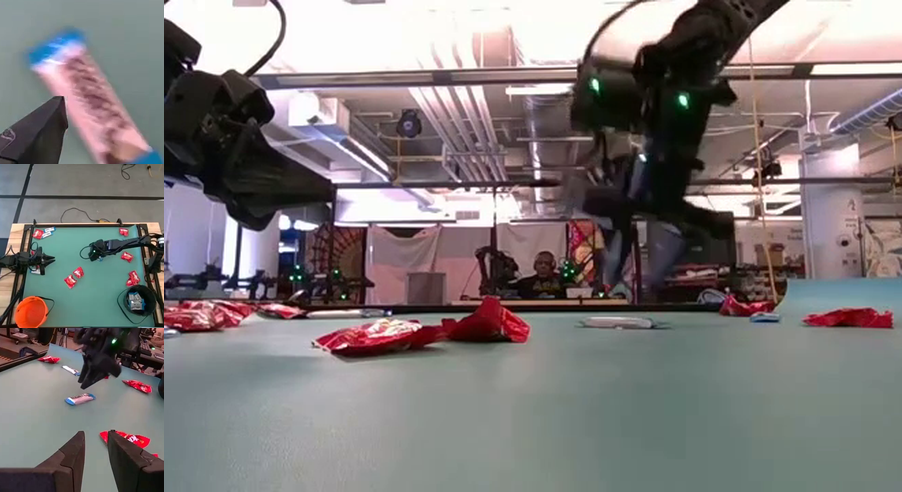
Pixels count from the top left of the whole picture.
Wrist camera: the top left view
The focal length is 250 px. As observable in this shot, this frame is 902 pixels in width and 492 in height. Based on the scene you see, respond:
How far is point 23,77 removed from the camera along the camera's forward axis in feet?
0.525

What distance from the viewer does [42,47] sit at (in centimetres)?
15.6

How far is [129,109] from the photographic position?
152 millimetres

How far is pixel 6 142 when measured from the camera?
6.8cm

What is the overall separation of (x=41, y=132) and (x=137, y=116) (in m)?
0.089

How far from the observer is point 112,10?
152mm

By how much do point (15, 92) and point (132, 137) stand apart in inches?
2.98

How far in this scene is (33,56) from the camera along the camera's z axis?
0.157 metres

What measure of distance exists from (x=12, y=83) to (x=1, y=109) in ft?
0.059

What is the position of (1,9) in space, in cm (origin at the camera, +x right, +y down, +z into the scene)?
(-5.1, -4.6, 16.1)

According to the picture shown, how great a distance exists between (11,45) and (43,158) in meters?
0.101

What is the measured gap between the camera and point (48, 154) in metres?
0.081

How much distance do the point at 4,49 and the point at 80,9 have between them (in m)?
0.054

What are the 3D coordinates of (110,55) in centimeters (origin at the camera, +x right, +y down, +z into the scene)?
(1.7, -1.6, 15.3)

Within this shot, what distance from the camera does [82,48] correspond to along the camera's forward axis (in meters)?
0.152

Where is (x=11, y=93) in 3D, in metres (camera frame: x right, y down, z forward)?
(-0.044, 0.007, 0.161)

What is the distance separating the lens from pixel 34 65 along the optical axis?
15.8 cm

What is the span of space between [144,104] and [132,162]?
0.114 feet
